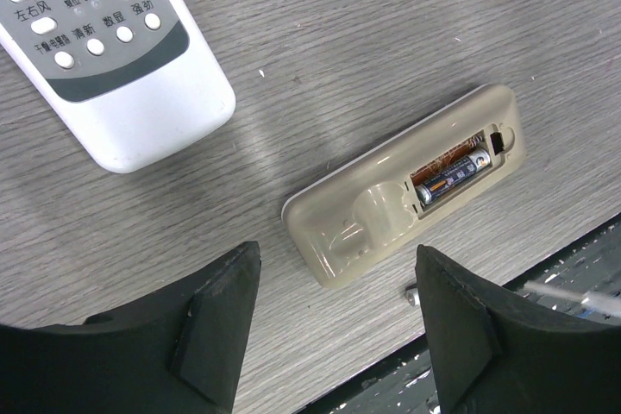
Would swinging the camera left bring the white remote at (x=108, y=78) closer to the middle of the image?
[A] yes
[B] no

A

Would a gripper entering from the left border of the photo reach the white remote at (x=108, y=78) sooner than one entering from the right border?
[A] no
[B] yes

B

